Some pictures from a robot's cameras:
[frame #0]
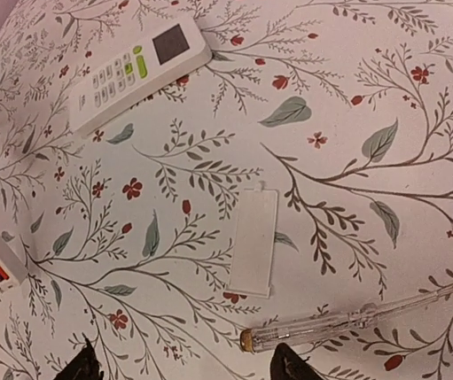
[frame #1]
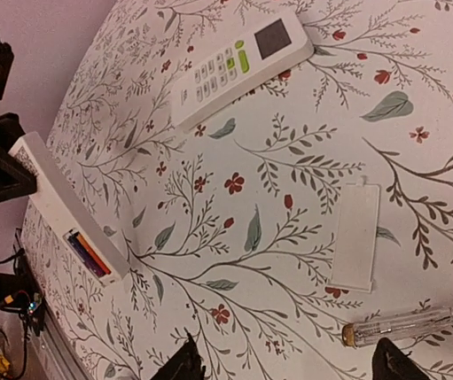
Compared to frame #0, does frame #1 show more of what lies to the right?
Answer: no
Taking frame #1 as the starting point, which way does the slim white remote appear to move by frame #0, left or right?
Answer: left
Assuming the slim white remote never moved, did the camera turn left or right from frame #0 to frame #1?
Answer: left
